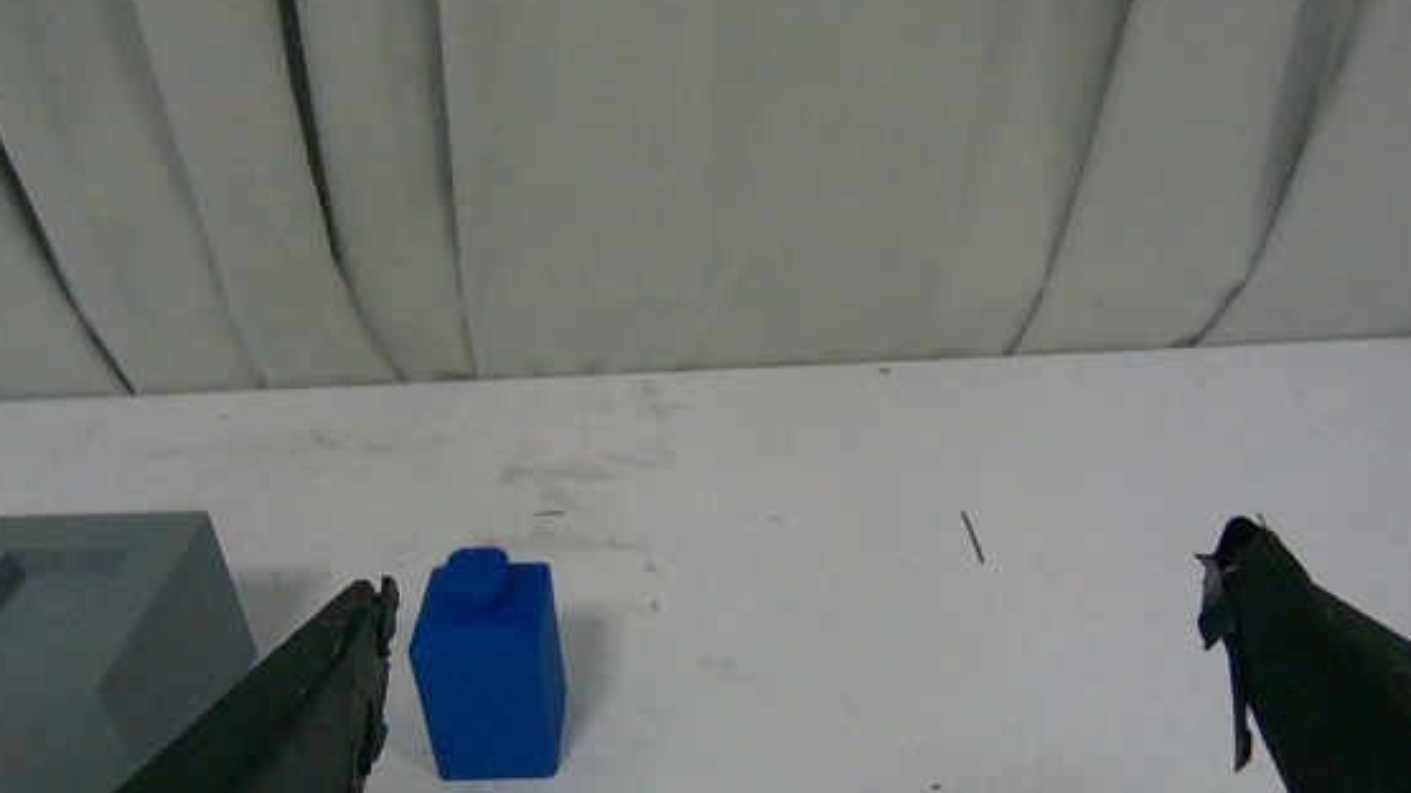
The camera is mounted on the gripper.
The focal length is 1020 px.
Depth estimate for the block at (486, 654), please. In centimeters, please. 34 centimetres
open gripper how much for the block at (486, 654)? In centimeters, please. 5 centimetres
